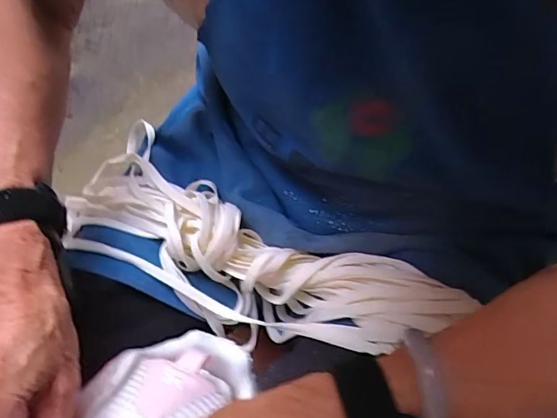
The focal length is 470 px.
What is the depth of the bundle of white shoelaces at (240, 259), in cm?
38.0
